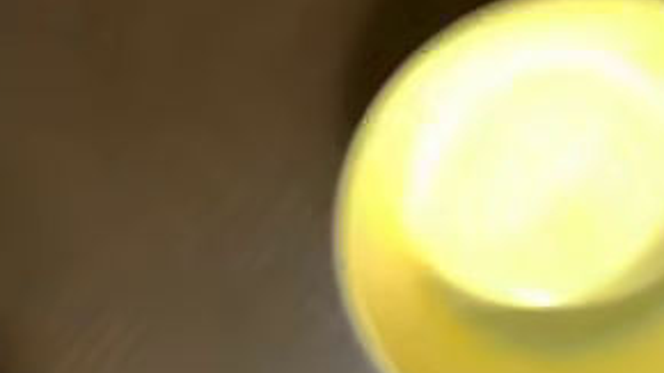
**Question:** What is the depth value of the spot at pixel (x=429, y=218) in m? Leave out the unit.
**Answer:** 0.216

**Question:** which one is more distant the spot at pixel (x=617, y=5) or the spot at pixel (x=193, y=234)
**Answer:** spot at pixel (x=193, y=234)

**Question:** So how far away from us is the spot at pixel (x=578, y=259) in this picture in m? Leave out the unit.
**Answer:** 0.214

